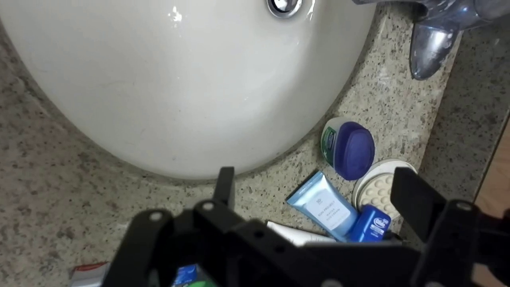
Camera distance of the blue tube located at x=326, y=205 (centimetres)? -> 34 cm
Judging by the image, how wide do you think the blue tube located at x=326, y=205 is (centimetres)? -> 5 cm
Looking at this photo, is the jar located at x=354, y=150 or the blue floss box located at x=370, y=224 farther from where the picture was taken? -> The blue floss box
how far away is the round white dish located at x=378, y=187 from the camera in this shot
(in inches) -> 14 in
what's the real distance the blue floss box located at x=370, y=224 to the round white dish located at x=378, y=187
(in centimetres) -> 4 cm
